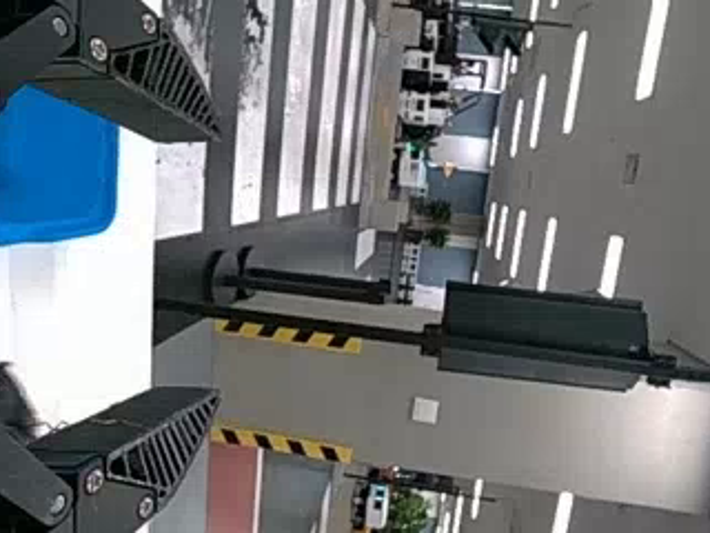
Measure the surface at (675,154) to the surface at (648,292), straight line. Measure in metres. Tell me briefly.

Approximately 1.00 metres.

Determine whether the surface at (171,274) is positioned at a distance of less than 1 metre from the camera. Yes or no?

no

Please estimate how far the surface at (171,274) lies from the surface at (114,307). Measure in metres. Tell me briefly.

Roughly 1.67 metres.

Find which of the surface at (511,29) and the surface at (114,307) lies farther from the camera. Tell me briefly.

The farther one is the surface at (511,29).

